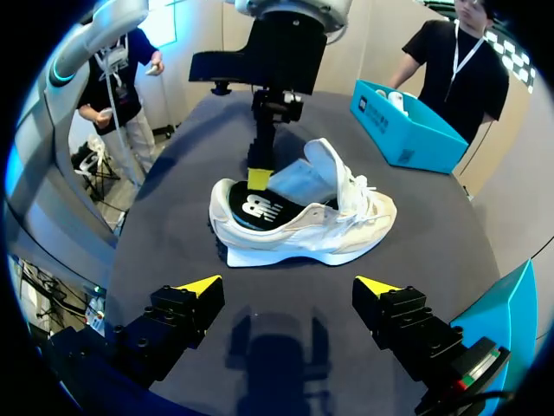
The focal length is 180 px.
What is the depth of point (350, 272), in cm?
25.8
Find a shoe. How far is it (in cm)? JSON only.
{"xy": [320, 212], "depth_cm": 18.9}
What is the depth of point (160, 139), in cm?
185.7
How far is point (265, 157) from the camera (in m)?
0.171
